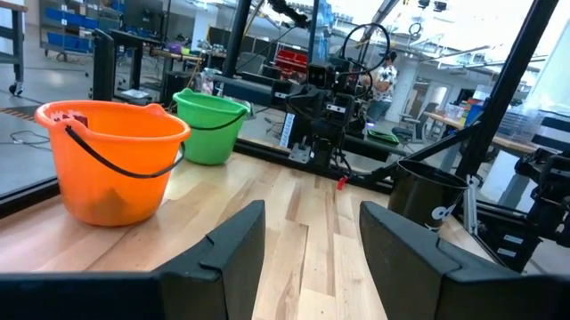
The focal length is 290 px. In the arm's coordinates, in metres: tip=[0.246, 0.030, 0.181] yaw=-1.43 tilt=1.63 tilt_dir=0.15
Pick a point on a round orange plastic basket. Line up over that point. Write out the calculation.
Round orange plastic basket: pixel (118, 140)
Where the gripper would land: below the picture
Offset right in the picture ≈ -0.178 m
Offset up in the picture ≈ 0.192 m
Picture right, in the arm's axes = (cos(yaw), sin(yaw)) = (cos(-1.43), sin(-1.43)) = (0.140, -0.990)
Picture up, in the arm's axes = (-sin(yaw), cos(yaw)) = (0.990, 0.140)
Move = offset right × picture right + offset up × picture up = -0.178 × (0.140, -0.990) + 0.192 × (0.990, 0.140) = (0.165, 0.203) m
Goal = tip + move = (0.246, 0.030) + (0.165, 0.203) = (0.411, 0.233) m
Distance to move = √(0.165² + 0.203²) = 0.262 m
Lined up before the move (within 0.02 m)? 0.262 ≥ 0.02, so no
